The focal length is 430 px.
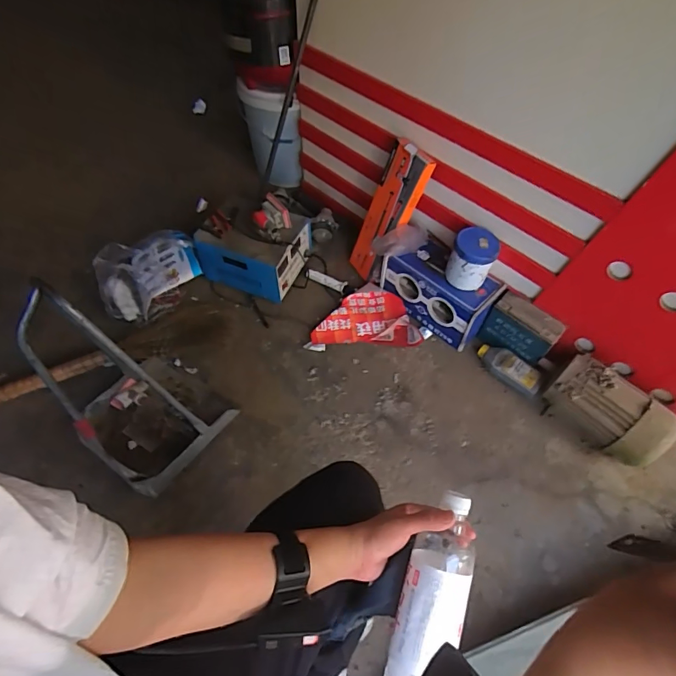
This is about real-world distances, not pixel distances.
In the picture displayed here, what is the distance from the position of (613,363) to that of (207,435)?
106.3 cm

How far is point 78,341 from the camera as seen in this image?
1.253m

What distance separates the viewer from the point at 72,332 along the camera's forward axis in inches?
49.11

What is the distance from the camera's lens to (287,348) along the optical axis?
4.279 ft

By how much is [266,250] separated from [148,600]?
3.438ft

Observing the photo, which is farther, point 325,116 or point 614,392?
point 325,116

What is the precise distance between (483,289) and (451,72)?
0.695 metres

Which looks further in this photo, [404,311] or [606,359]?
[404,311]

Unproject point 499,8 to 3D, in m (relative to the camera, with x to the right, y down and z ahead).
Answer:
(0.420, -0.860, 1.134)

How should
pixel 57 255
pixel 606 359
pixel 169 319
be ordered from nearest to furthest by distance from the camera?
pixel 606 359
pixel 169 319
pixel 57 255

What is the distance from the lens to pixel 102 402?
1.135m

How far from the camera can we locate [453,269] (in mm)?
1194

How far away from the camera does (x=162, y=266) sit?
4.212 ft

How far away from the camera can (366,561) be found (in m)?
0.472

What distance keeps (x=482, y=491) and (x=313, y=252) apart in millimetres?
941

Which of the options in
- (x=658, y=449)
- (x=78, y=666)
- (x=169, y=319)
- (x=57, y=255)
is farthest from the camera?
(x=57, y=255)

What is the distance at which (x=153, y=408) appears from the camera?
1.146m

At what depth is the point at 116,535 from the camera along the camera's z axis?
353 millimetres

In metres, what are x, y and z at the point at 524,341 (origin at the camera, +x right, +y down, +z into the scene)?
(0.521, 0.008, 1.212)

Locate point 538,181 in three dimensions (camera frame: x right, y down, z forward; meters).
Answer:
(0.451, -0.352, 0.979)

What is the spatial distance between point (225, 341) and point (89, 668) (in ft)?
3.045

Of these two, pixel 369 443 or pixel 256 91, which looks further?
pixel 256 91

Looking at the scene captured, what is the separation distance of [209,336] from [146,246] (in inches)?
14.94
